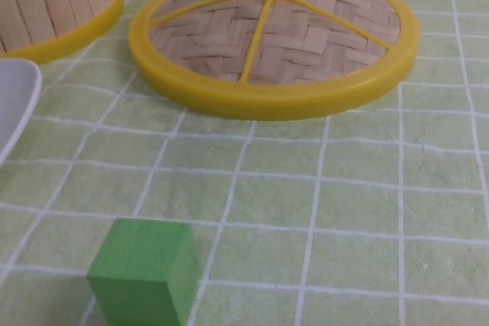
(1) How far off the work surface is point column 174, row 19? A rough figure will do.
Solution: 0.02 m
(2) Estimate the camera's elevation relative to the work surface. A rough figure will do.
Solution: 0.22 m
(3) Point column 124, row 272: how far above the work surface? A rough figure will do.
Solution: 0.03 m
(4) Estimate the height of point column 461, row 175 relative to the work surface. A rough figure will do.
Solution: 0.00 m
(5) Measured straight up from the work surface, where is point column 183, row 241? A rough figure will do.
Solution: 0.03 m
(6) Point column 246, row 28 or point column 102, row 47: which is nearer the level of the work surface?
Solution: point column 102, row 47
